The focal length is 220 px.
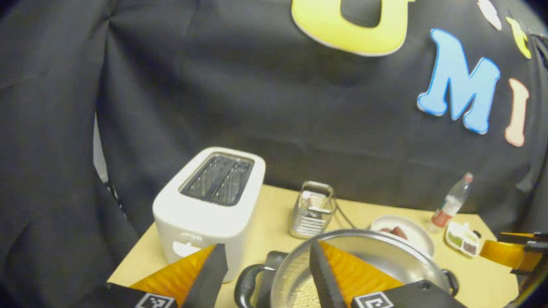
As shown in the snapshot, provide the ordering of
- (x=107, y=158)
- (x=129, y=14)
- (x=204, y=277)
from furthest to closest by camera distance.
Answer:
(x=107, y=158) → (x=129, y=14) → (x=204, y=277)

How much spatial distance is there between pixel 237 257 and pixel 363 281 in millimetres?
207

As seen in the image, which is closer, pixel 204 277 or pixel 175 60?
pixel 204 277

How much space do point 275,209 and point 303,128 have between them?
23.6 cm

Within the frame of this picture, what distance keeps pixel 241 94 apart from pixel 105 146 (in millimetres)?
470

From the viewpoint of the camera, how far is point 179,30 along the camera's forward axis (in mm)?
395

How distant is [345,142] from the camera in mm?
523

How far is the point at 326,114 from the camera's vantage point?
495mm

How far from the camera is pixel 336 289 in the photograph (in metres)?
0.086

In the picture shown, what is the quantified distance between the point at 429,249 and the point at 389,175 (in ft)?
0.908

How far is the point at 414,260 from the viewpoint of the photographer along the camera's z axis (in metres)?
0.241

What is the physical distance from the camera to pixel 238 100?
0.484m

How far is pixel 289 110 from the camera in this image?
495mm

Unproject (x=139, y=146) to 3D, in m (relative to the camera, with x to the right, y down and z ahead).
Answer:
(-0.385, -0.023, 0.520)

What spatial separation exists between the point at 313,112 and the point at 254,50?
21.6 cm

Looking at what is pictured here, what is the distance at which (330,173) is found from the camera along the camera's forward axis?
0.567 m

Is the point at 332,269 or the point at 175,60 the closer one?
the point at 332,269

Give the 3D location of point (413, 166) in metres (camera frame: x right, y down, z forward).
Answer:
(0.413, 0.043, 0.534)

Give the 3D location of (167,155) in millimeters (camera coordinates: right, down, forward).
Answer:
(-300, 7, 545)

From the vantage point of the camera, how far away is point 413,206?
0.595 m

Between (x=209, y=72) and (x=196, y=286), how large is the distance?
1.582 ft

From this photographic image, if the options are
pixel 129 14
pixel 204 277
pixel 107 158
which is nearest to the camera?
pixel 204 277

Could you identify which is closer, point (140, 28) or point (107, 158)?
point (140, 28)
